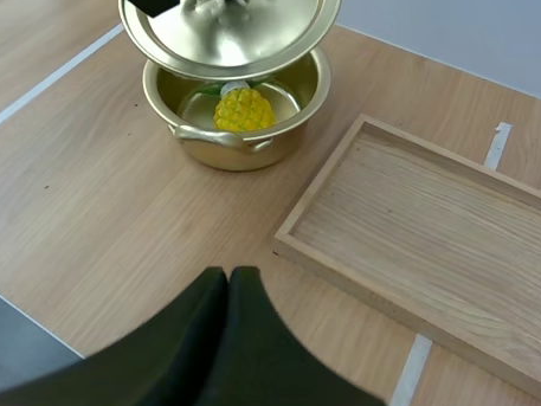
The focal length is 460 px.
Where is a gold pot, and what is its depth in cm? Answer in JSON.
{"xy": [296, 91], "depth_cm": 46.9}
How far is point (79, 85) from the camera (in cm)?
49.3
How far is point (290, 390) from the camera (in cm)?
5.8
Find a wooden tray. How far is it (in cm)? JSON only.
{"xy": [514, 278], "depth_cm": 35.8}
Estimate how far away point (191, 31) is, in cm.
35.1
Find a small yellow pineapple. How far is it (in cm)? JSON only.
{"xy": [244, 110], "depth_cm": 39.6}
